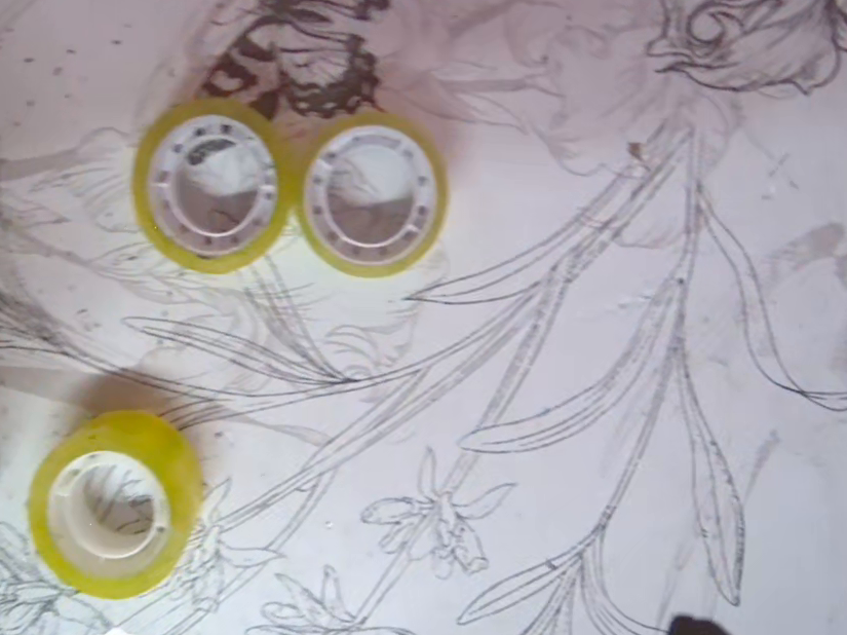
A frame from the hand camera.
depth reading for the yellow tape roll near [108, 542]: 21.2 cm
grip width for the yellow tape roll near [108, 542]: 4.7 cm
